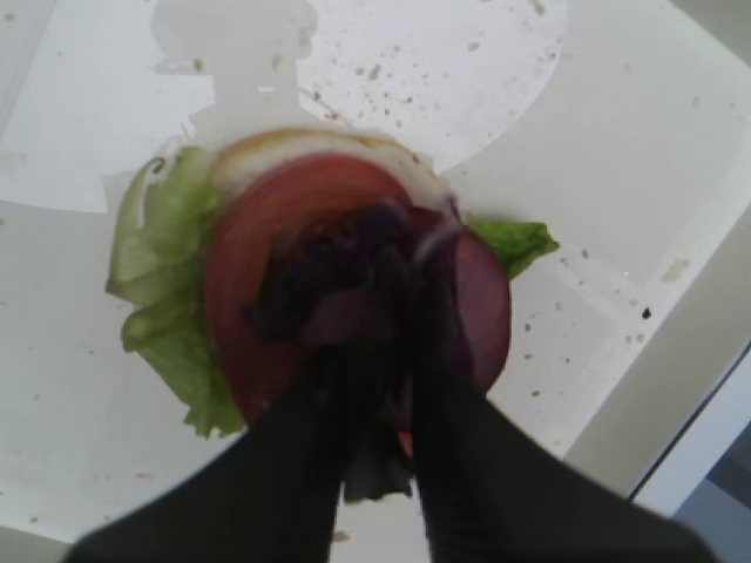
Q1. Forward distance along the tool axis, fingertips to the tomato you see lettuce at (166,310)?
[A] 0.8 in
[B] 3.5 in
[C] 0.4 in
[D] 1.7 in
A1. [A]

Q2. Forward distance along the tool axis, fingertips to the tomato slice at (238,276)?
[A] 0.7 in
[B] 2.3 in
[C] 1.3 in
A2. [A]

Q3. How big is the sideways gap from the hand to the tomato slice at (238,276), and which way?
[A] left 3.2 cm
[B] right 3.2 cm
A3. [A]

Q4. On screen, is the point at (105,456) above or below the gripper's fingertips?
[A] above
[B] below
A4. [B]

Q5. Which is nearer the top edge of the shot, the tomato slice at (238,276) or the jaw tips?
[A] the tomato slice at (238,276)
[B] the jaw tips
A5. [A]

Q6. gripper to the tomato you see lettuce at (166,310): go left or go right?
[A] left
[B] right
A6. [A]

